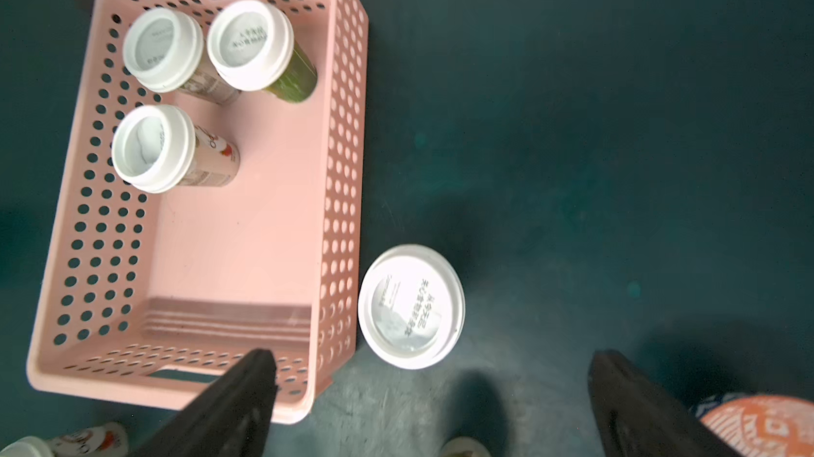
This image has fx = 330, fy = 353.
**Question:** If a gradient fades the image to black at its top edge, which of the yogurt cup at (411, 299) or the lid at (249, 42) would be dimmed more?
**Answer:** the lid

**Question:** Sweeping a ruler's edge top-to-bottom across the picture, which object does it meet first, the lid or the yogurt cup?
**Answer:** the lid

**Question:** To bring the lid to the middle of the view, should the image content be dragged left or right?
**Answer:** right

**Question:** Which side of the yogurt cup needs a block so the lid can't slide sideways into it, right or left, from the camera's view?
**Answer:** left

